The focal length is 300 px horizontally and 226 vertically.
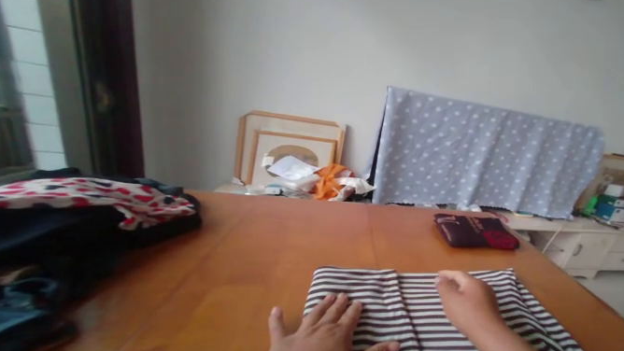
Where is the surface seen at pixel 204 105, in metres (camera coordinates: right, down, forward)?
(-0.468, -0.449, 1.760)

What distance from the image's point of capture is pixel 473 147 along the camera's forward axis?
138.3cm

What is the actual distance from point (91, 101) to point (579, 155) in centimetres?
225.1

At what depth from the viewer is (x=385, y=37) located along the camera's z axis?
132.6cm

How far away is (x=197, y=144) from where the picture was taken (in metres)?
1.82

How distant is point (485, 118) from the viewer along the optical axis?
1.32 m

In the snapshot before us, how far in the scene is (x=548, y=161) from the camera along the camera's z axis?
1401 millimetres

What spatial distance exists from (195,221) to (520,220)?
60.23 inches

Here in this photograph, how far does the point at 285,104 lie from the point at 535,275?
1525 millimetres

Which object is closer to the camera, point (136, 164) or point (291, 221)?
point (291, 221)

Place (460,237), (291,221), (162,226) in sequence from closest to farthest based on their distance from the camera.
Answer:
(460,237)
(162,226)
(291,221)

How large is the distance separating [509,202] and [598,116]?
0.93 meters

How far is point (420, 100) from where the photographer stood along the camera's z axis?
50.60 inches

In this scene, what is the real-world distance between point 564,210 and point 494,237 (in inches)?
52.82

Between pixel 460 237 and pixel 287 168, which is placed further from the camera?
pixel 287 168

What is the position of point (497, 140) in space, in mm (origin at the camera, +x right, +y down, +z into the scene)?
(924, -253, 1330)

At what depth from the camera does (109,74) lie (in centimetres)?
143.6

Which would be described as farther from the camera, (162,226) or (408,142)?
(408,142)

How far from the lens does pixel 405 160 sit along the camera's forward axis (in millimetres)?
1428

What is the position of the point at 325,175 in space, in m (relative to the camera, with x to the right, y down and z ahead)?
(0.074, 0.000, 1.521)

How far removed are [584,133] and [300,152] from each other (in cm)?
156.0

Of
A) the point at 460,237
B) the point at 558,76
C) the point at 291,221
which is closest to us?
the point at 460,237

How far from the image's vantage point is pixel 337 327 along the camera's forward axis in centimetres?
37.0
